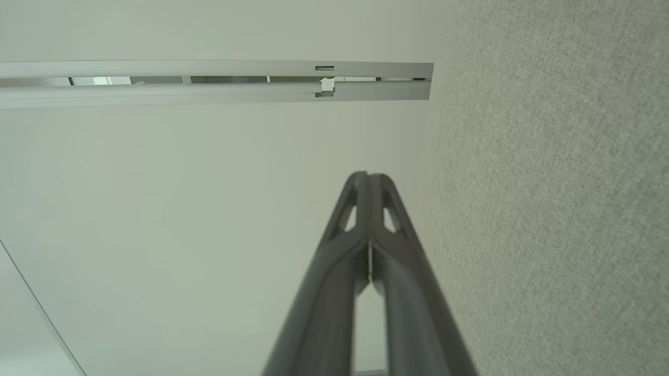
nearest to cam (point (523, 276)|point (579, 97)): Point (579, 97)
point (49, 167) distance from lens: 76.8 centimetres
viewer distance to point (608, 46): 14.2 centimetres
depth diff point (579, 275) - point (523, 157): -3.5 centimetres
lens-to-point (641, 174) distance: 13.4 centimetres
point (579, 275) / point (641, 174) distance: 6.1 centimetres
